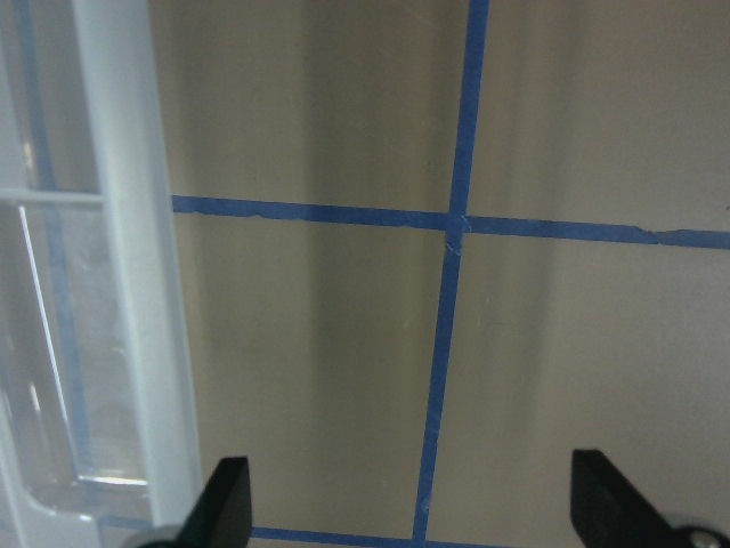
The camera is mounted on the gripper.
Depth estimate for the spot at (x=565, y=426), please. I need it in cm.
34.2
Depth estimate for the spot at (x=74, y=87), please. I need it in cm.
28.7
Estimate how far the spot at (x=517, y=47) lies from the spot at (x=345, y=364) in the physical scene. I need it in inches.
8.1
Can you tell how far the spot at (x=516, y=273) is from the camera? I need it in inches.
12.2
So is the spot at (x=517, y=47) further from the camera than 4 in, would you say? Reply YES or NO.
YES
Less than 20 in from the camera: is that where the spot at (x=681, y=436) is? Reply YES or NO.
YES
